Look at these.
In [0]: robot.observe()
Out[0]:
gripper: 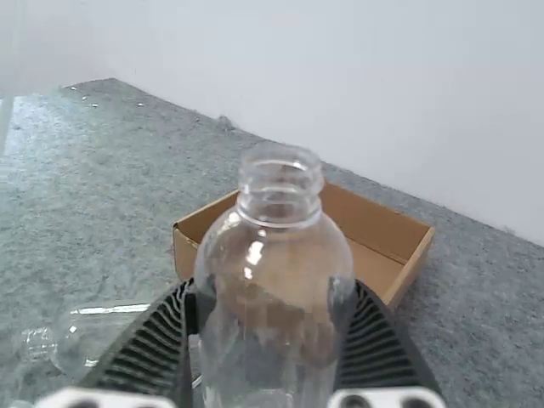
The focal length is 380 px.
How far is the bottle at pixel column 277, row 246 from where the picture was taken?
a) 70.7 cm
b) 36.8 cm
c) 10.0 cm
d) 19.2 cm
c
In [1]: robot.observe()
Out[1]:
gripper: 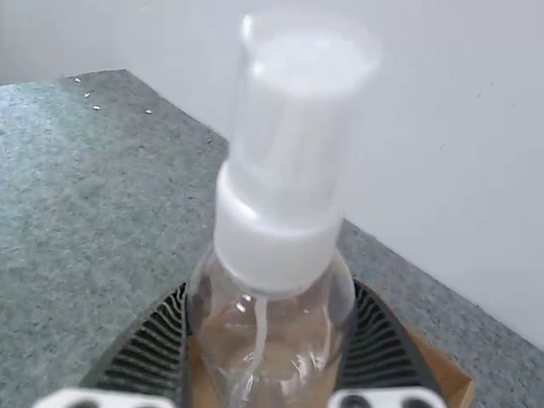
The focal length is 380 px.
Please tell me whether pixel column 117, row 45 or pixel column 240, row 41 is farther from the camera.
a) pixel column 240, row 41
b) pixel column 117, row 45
b
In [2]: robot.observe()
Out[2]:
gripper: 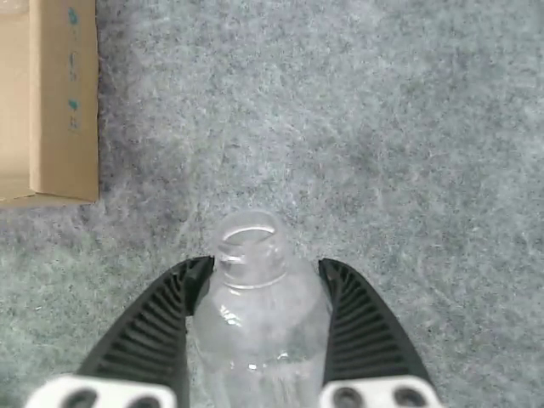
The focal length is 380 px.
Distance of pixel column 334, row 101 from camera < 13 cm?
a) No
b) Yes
a
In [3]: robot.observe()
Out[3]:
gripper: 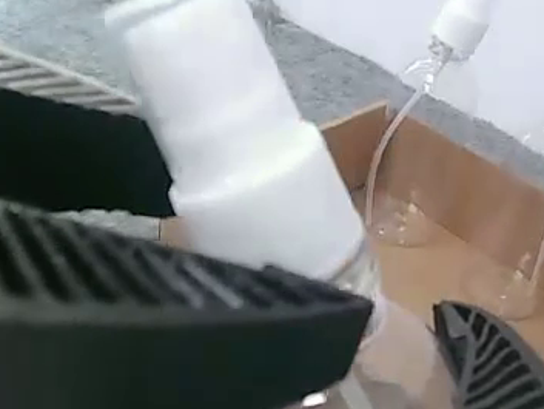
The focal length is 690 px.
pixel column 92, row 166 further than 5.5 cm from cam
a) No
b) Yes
b
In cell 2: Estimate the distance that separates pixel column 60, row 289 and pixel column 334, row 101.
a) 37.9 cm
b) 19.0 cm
b
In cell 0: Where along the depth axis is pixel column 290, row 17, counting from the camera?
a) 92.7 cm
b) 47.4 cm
b
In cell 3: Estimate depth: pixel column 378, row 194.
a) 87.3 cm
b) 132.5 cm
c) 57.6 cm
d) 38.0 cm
d
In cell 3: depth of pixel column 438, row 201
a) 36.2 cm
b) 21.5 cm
a
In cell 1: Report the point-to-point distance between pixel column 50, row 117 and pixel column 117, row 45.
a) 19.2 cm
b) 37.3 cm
a
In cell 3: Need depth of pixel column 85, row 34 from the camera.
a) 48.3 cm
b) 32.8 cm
a
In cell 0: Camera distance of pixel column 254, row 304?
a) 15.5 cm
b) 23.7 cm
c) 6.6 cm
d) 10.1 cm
d
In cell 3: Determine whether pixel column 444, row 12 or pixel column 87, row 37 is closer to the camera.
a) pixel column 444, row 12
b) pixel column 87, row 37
a
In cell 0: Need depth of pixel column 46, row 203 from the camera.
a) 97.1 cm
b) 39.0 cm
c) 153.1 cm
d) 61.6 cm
b
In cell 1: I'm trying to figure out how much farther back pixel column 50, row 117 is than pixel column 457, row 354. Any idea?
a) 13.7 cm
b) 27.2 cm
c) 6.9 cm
a
